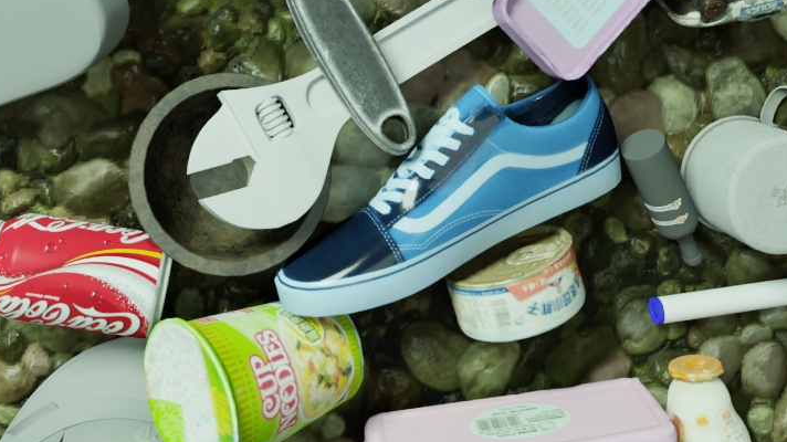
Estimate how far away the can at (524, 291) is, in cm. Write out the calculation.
Opposite edges: (454, 312), (578, 265)
True size ≈ 8.5 cm
Size in the image = √((578 - 454)² + (312 - 265)²) = 133 px
Focal length ≈ 1010 px
Distance = focal length · true size / size in the image = 1010 · 8.5 / 133 = 64.5 cm
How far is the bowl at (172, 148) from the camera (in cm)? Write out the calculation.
Opposite edges: (228, 72), (228, 276)
True size ≈ 12.6 cm
Size in the image = 276 - 72 = 204 px
Distance = focal length · true size / size in the image = 1010 · 12.6 / 204 = 62.4 cm
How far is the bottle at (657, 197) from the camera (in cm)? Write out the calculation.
Opposite edges: (637, 131), (695, 266)
True size ≈ 10.0 cm
Size in the image = √((695 - 637)² + (266 - 131)²) = 147 px
Distance = focal length · true size / size in the image = 1010 · 10.0 / 147 = 68.7 cm
